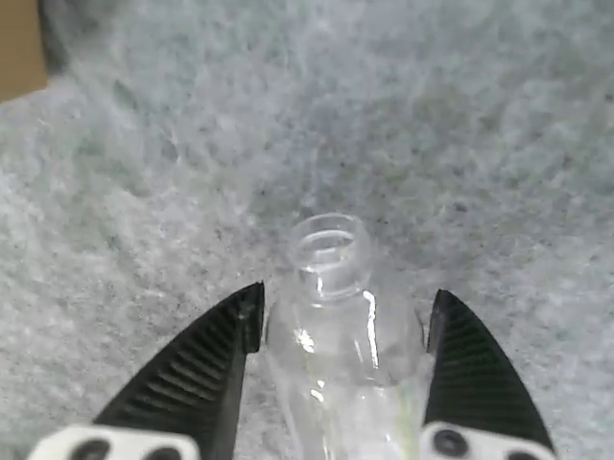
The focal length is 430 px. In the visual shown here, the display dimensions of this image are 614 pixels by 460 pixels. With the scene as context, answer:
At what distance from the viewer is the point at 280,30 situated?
98 mm

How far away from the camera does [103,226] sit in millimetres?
131

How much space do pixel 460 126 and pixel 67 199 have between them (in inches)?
4.38

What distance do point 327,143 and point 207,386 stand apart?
0.063m

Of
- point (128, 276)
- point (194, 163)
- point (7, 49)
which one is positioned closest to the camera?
point (7, 49)

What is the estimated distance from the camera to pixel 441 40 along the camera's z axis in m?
0.095

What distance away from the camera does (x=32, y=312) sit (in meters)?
0.153

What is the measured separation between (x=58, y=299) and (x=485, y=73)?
148 mm

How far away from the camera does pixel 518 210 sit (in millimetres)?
112

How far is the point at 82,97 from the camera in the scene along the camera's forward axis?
11.2 centimetres

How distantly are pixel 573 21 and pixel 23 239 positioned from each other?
6.32 inches

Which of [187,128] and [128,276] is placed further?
[128,276]

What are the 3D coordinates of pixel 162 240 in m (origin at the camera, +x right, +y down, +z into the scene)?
(-0.046, 0.003, 0.131)

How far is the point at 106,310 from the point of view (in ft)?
0.487

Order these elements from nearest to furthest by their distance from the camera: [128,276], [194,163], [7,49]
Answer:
[7,49]
[194,163]
[128,276]

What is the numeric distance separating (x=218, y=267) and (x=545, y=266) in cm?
9.4

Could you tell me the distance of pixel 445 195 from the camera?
0.113 meters

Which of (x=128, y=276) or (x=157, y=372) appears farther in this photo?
(x=128, y=276)

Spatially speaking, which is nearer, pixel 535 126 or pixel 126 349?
pixel 535 126

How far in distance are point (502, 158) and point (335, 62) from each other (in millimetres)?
46

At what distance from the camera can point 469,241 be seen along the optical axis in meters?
0.118

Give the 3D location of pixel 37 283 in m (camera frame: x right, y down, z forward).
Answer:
(-0.093, 0.018, 0.146)

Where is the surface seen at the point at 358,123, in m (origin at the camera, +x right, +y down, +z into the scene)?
(0.010, -0.026, 0.106)
